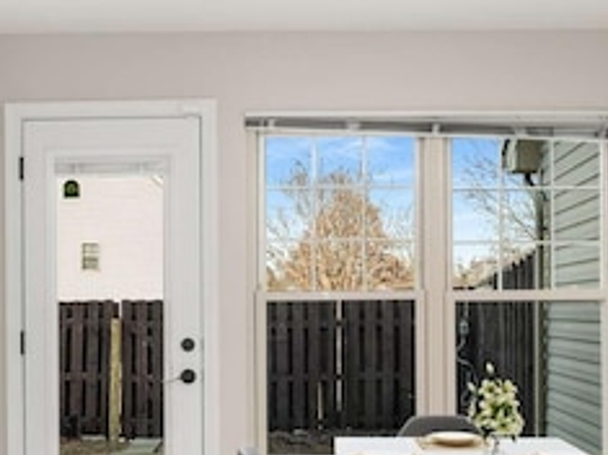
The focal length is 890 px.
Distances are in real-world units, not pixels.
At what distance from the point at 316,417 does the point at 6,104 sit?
221cm

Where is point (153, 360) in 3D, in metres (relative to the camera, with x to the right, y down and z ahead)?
(-0.74, 0.67, 4.36)

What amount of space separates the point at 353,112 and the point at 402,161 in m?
0.36

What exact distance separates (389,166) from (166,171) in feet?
3.67

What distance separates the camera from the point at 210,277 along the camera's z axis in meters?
4.36

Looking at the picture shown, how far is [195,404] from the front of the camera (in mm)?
4329

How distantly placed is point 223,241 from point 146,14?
1118 mm

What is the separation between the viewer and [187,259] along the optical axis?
4391mm

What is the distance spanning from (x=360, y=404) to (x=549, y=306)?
3.60 ft

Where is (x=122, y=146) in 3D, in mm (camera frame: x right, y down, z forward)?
(-896, -391, 4455)

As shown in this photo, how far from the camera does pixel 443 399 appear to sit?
4.41m

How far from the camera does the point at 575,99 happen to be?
14.6 feet

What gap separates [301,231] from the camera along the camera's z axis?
4.53 meters

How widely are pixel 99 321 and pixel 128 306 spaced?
0.16m

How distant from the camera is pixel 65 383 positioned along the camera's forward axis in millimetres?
4377

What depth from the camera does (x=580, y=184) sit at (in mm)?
4558

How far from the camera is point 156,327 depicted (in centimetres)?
439

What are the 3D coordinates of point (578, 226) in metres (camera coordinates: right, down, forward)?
(1.40, 0.00, 4.54)
